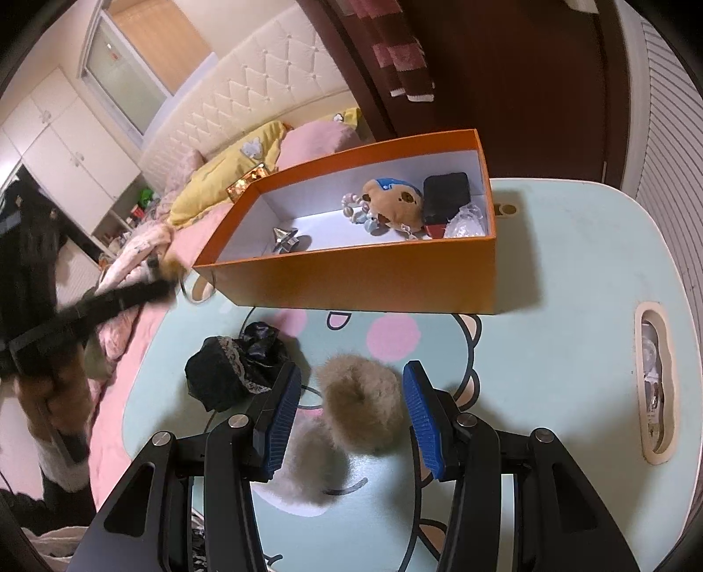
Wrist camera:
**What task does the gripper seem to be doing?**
It seems to be picking up small items from the table, perhaps to put them in the open box.

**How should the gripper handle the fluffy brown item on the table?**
Close the fingers gently around its sides and lift it without squashing it or pulling at the fluff.

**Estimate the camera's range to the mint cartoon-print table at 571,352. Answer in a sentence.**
The mint cartoon-print table at 571,352 has a depth from the camera of 4.7 in.

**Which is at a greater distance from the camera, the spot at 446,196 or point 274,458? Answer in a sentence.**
When the spot at 446,196 and point 274,458 are compared by camera distance, the farther is the spot at 446,196.

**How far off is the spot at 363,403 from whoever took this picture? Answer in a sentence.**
Looking through the camera, the spot at 363,403 is about 5.1 in away.

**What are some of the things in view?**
Open orange box, fluffy items, black fabric item, small plush head, table, bed, gripper.

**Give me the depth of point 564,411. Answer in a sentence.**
The estimated depth of point 564,411 from the camera is 4.2 in.

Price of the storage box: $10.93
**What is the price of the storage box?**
$10.93

